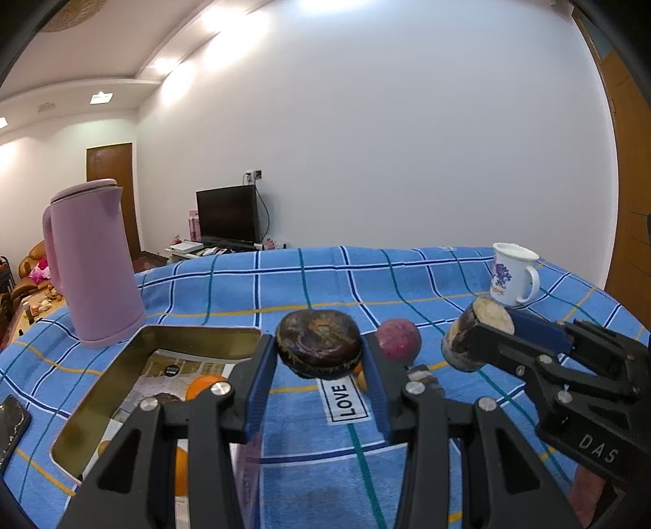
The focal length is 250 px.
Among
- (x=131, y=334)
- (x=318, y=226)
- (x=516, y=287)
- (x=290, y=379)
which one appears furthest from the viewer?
(x=318, y=226)

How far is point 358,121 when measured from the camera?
1273 millimetres

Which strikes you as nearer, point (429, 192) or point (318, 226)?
point (429, 192)

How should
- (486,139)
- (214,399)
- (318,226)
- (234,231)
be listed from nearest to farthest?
(214,399) → (486,139) → (318,226) → (234,231)

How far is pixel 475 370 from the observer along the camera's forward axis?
125 millimetres

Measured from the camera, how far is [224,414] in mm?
69

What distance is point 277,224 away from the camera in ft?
5.96

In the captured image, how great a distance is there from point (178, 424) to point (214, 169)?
2399 millimetres

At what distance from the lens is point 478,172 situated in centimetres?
103.1

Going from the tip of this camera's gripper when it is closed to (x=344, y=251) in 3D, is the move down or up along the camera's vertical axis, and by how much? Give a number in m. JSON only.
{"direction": "up", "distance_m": 0.084}

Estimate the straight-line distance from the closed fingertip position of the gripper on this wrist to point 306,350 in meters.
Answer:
0.03

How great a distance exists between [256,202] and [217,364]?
1755 mm

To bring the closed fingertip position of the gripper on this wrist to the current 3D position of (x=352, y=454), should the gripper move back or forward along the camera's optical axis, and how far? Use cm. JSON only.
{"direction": "forward", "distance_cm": 2.0}

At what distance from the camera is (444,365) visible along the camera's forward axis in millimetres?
237

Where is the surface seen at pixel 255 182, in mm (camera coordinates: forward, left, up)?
(1793, 494, 747)

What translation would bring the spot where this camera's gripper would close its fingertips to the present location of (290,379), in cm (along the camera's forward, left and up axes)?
(10.3, 2.8, -6.6)

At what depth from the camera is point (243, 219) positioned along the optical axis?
1800mm

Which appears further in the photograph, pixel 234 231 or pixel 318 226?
pixel 234 231

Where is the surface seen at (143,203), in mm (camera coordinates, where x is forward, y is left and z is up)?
(3064, 2739, 1179)

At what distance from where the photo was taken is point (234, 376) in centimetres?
8.7

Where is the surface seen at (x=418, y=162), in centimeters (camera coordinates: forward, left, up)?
(119.2, -54.8, 63.8)

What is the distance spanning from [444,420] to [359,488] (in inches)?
4.64

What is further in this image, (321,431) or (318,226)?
(318,226)

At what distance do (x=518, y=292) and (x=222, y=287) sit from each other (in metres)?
0.51

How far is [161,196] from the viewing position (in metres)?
2.68

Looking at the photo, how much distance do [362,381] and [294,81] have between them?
74.95 inches

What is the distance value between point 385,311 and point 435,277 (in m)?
0.15
